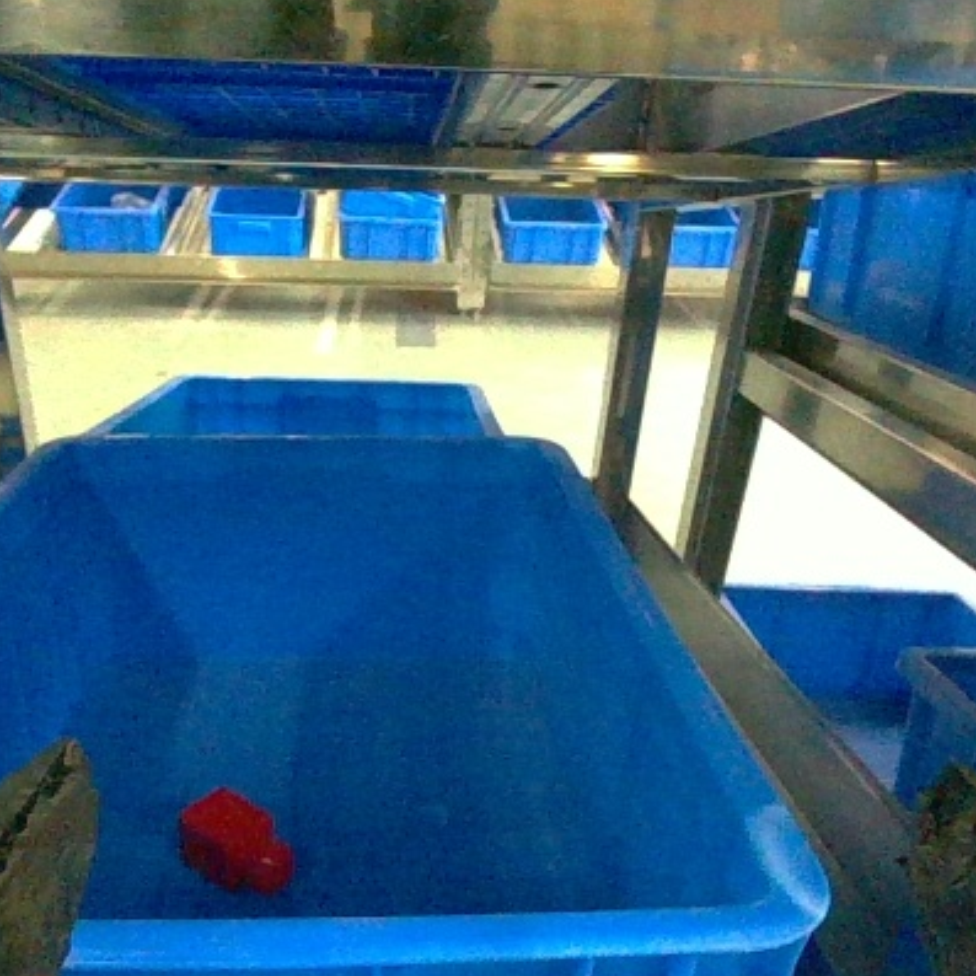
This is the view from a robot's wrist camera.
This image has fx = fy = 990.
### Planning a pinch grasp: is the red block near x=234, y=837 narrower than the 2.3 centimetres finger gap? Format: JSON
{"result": false}

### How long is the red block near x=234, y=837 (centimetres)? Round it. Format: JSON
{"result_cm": 6}

